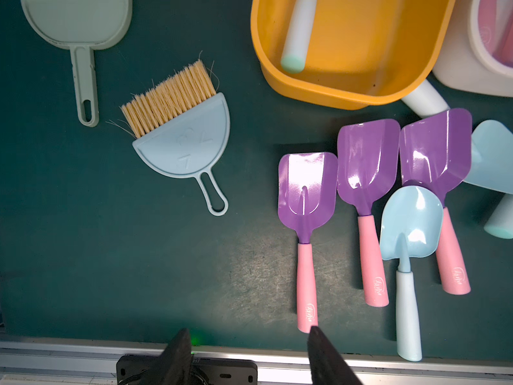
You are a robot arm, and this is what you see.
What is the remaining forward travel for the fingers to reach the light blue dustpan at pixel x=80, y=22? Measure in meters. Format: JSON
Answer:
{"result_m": 0.234}
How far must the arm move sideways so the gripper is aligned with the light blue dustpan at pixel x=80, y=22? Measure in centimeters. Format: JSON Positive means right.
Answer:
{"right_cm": -18.5}
